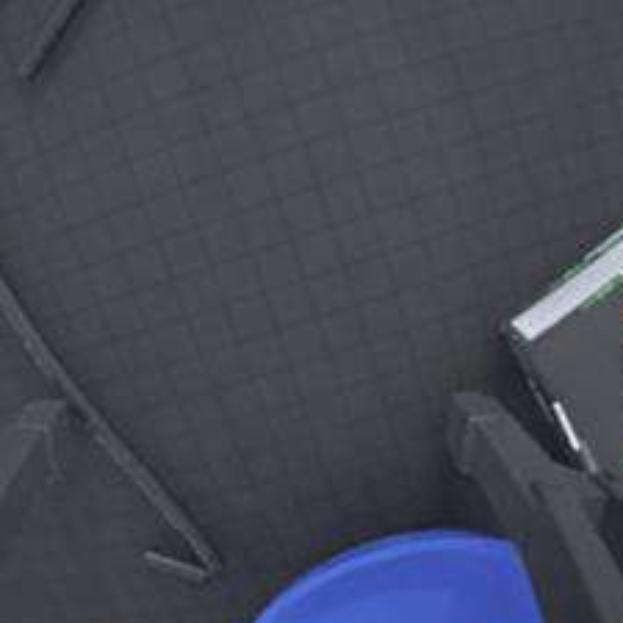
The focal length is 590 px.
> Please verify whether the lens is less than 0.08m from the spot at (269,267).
no
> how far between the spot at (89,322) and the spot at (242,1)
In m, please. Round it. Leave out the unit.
0.09
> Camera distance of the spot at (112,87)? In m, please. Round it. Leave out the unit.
0.12
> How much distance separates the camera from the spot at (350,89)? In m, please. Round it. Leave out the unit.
0.13
